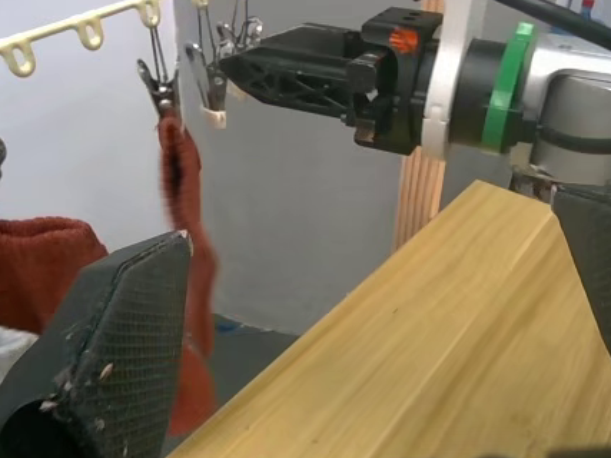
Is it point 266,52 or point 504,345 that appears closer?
point 266,52

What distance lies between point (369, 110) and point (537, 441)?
252mm

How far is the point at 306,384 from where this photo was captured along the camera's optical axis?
15.72 inches

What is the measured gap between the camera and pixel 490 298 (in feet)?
1.51

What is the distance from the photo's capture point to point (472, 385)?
0.40 meters

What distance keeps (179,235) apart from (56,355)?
0.142 ft

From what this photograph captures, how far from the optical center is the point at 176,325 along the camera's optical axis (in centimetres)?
10.0

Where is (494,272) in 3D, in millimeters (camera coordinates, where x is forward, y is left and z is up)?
(487, -166, -38)

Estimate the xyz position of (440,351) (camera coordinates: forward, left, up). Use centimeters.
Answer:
(42.0, -10.1, -9.1)

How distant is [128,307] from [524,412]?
0.36 m

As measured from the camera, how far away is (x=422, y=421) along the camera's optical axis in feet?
1.23

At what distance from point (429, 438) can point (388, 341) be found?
0.268 feet

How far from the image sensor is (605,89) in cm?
20.4

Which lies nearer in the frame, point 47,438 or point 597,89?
point 47,438

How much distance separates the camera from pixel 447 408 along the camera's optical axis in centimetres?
38.2

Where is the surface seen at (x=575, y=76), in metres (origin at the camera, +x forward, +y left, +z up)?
(0.211, -0.106, 0.059)

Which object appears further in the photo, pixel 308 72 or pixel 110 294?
pixel 308 72

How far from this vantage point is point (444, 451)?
358 mm

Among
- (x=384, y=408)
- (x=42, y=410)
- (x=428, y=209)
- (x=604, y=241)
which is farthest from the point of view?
(x=428, y=209)

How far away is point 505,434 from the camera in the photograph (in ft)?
1.20

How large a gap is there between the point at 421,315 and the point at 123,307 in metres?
0.39

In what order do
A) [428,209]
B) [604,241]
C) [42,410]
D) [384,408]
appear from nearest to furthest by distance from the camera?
[42,410] < [604,241] < [384,408] < [428,209]

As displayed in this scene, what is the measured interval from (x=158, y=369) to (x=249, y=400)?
0.31 metres
